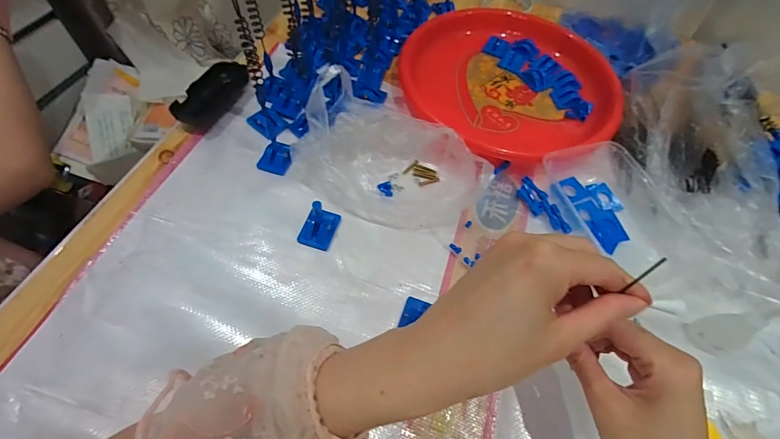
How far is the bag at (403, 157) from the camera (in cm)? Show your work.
Edge pixels: (306, 105), (474, 200)
Real span ≈ 21.0 cm
Span in pixels = √((474 - 306)² + (200 - 105)²) = 193 px
Focal length ≈ 370 px
Distance from the camera = focal length × real span / span in pixels = 370 × 21.0 / 193 = 40.3 cm
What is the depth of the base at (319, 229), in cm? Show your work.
Edge pixels: (319, 201), (301, 244)
Real span ≈ 4.9 cm
Span in pixels = √((319 - 301)² + (244 - 201)²) = 47 px
Distance from the camera = focal length × real span / span in pixels = 370 × 4.9 / 47 = 38.6 cm
